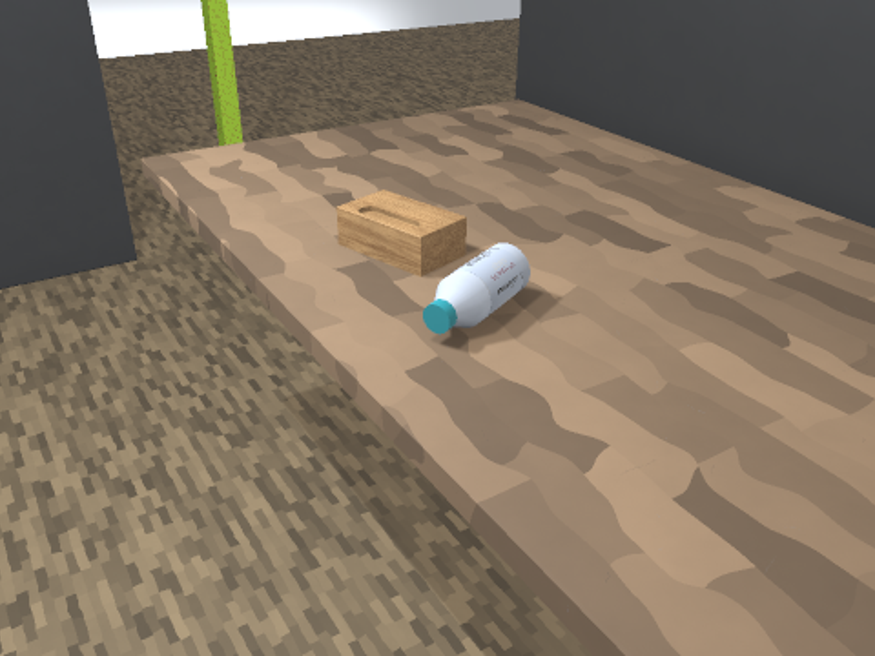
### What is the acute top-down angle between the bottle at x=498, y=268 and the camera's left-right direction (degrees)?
56 deg.

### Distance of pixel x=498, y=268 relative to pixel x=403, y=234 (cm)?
14 centimeters.

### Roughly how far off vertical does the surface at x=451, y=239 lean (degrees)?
0 deg.

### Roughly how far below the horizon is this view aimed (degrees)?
30 deg.

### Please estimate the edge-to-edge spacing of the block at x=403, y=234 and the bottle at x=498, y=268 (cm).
6 centimeters.

